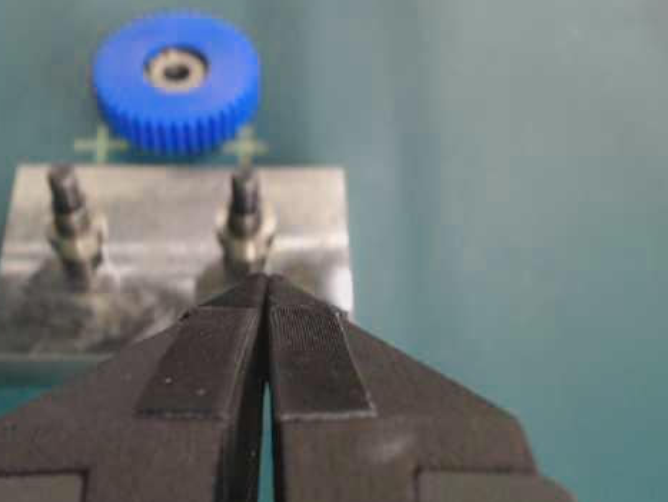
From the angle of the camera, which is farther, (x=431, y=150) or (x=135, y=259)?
(x=431, y=150)

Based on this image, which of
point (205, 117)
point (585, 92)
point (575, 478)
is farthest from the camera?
point (585, 92)

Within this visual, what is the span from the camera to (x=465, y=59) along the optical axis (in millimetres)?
493

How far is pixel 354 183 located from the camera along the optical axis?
437 mm

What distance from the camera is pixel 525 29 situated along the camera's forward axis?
0.509 metres

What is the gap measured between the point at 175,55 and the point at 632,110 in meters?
0.236

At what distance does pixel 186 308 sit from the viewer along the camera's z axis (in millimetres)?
366

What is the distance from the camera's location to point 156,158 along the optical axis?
0.437 meters

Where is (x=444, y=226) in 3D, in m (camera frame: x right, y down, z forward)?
(0.051, -0.011, 0.427)

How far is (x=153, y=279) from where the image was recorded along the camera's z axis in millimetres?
372

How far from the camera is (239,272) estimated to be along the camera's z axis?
367 mm

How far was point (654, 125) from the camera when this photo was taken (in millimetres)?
475

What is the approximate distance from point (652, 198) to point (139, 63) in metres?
0.257

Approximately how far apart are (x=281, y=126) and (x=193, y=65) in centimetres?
5.3

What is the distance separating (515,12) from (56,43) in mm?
253

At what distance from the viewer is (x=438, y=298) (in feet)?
1.326

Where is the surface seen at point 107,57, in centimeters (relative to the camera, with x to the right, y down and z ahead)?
(-11.0, -9.4, 44.1)

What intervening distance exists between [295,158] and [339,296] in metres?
0.093

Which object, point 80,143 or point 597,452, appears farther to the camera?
point 80,143

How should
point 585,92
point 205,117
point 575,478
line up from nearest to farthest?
point 575,478 < point 205,117 < point 585,92

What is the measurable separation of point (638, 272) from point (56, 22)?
32.4 centimetres

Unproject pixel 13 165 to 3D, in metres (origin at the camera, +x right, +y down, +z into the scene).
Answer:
(-0.153, -0.041, 0.428)

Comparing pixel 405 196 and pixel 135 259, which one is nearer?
pixel 135 259
